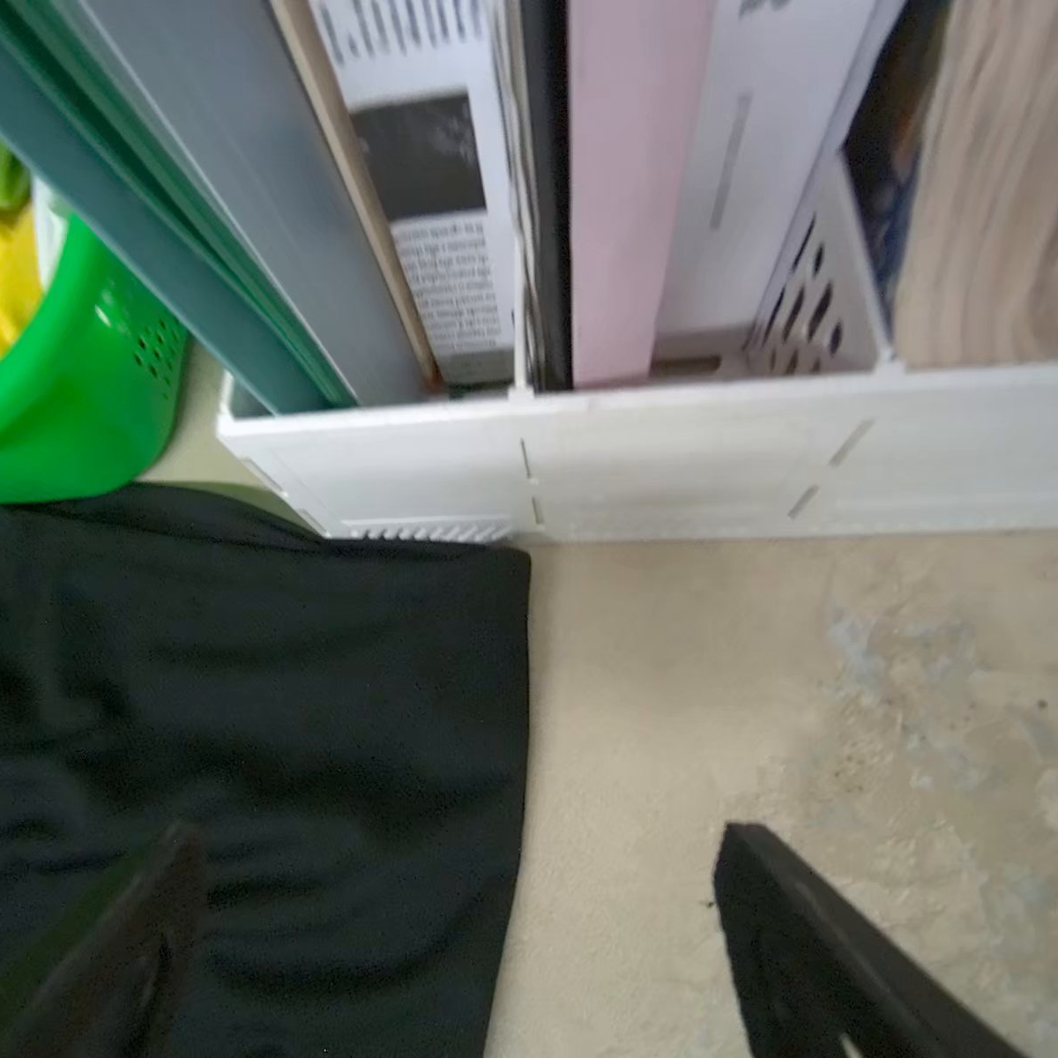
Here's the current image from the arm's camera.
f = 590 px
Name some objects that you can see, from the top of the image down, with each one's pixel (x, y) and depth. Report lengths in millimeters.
1. pink book: [636, 70], 86 mm
2. white book: [418, 80], 141 mm

